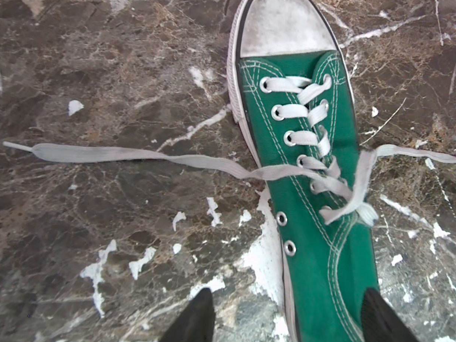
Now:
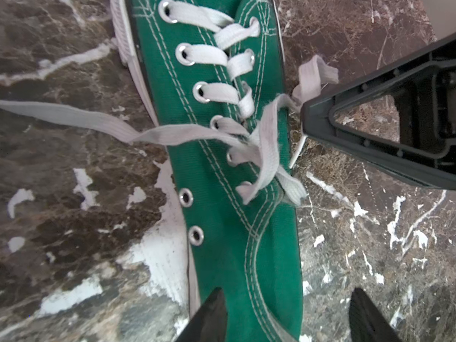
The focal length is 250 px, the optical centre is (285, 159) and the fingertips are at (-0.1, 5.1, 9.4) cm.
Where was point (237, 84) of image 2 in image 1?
[315, 129]
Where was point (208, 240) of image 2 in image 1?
[298, 252]
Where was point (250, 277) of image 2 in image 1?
[333, 285]
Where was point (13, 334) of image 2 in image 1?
[175, 308]
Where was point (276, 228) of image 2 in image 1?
[353, 245]
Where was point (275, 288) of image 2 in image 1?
[355, 297]
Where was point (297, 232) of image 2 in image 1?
[373, 250]
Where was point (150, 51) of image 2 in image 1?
[254, 114]
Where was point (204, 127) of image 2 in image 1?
[293, 166]
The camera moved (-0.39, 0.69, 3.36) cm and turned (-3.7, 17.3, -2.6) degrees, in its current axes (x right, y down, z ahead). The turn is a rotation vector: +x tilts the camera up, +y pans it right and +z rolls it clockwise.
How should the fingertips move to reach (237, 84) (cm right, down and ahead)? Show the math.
Match in image 1: (315, 129)
Lens distortion: small
Corrected for the turn = (315, 129) rotated by (3.7, -17.3, 2.6) degrees = (241, 112)
Disparity in y = 112 - 84 = 28 px
Pixels from centre = 112 - 159 = -47 px
Depth = (focal length * move down - pixels from centre * move ahead) / disparity = (250 * 0.69 - (-47) * 3.36) / 28 = (172.5 - (-157.92)) / 28 = 330.42 / 28 = 11.8 cm
Right of the camera: about -2.3 cm
Down from the camera: about -3.3 cm
Offset = (right, down, depth) - fingertips = (-2.3, -3.3, 11.8) - (-0.1, 5.1, 9.4) = (-2.2, -8.4, 2.4) cm
Between the fingers? no
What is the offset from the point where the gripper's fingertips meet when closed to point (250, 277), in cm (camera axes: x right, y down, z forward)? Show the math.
Match in image 1: (333, 285)
Lens distortion: small, but non-square pixels can throw off triangulation
Depth: about 12.7 cm
Right of the camera: about -1.8 cm
Down from the camera: about 5.6 cm
Offset = (right, down, depth) - fingertips = (-1.8, 5.6, 12.7) - (-0.1, 5.1, 9.4) = (-1.7, 0.5, 3.3) cm
Between the fingers? no
